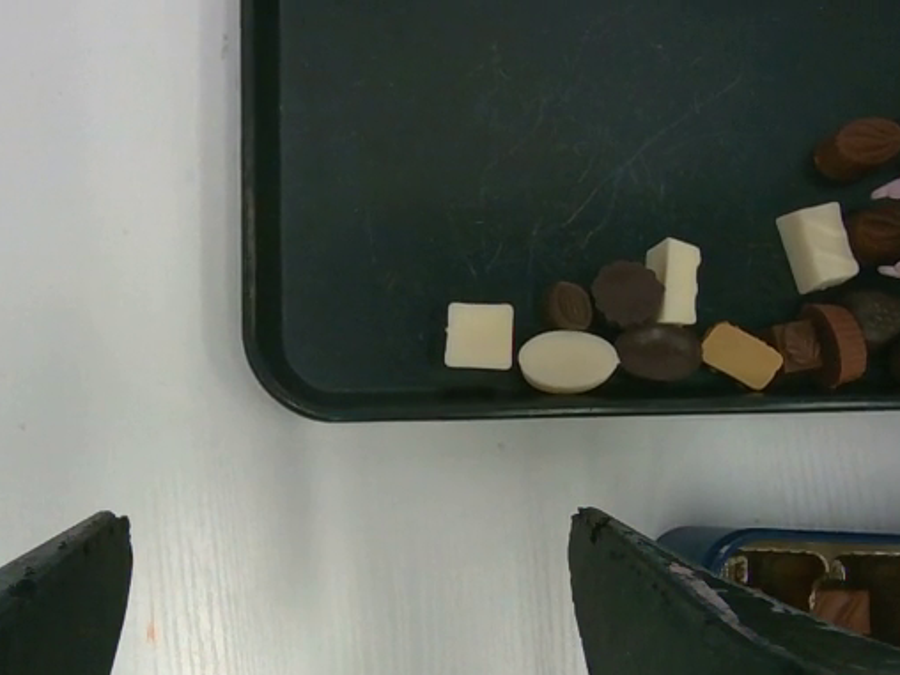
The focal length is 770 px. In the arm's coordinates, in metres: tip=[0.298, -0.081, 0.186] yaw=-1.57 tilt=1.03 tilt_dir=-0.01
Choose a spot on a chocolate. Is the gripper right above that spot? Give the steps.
Chocolate: pixel (658, 337)
Where the gripper would land: (349, 532)
Gap right in the picture ≈ 0.129 m
Gap up in the picture ≈ 0.079 m
Picture right, in the arm's axes = (cos(yaw), sin(yaw)) = (cos(-1.57), sin(-1.57)) = (0.001, -1.000)
Picture up, in the arm's axes = (-sin(yaw), cos(yaw)) = (1.000, 0.001)
Move = gap right · picture right + gap up · picture up = 0.129 · (0.001, -1.000) + 0.079 · (1.000, 0.001) = (0.079, -0.129) m
New position = tip + move = (0.298, -0.081) + (0.079, -0.129) = (0.377, -0.210) m
Length of the move = √(0.079² + (-0.129)²) = 0.151 m
Lined up (within 0.02 m)? 0.151 ≥ 0.02, so no
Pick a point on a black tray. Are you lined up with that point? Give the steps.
Black tray: pixel (268, 213)
Where the gripper would land: (349, 532)
Gap right in the picture ≈ -0.034 m
Gap up in the picture ≈ 0.137 m
Picture right, in the arm's axes = (cos(yaw), sin(yaw)) = (cos(-1.57), sin(-1.57)) = (0.001, -1.000)
Picture up, in the arm's axes = (-sin(yaw), cos(yaw)) = (1.000, 0.001)
Move = gap right · picture right + gap up · picture up = -0.034 · (0.001, -1.000) + 0.137 · (1.000, 0.001) = (0.137, 0.034) m
New position = tip + move = (0.298, -0.081) + (0.137, 0.034) = (0.435, -0.047) m
Length of the move = √(0.137² + 0.034²) = 0.141 m
Lined up (within 0.02 m)? 0.141 ≥ 0.02, so no
